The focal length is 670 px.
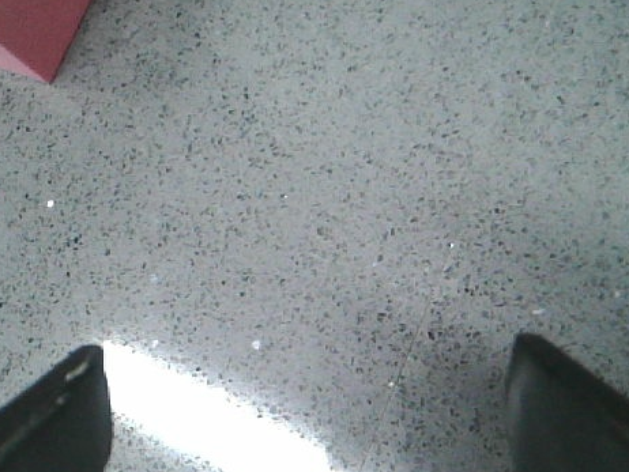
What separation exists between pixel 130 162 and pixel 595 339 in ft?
0.737

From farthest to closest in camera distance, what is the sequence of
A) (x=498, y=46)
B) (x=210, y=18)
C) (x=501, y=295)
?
(x=210, y=18)
(x=498, y=46)
(x=501, y=295)

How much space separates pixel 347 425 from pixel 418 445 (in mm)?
30

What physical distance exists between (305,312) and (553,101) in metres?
0.144

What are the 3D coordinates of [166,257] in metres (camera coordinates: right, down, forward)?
(-0.069, 0.010, 0.314)

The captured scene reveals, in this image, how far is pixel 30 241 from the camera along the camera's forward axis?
0.329 metres

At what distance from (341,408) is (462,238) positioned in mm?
89

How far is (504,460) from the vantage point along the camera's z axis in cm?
27.0

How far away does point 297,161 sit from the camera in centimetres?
31.3

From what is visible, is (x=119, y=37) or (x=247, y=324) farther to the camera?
(x=119, y=37)

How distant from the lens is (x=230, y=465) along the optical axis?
0.288 metres

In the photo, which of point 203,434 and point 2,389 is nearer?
point 203,434

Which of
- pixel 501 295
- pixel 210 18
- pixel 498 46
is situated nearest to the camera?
pixel 501 295

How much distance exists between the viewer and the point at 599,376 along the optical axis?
0.270 meters

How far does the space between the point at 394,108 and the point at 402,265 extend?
0.245 feet

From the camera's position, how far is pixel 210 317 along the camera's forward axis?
0.997ft

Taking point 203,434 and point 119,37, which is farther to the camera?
point 119,37

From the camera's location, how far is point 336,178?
1.011 feet

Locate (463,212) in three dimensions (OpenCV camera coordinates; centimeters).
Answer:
(6.5, -1.0, 29.4)

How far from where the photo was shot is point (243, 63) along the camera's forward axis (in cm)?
33.0

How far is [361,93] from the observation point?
0.315m

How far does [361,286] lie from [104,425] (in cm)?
19.1

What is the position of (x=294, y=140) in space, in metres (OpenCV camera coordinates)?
(-0.009, -0.045, 0.316)
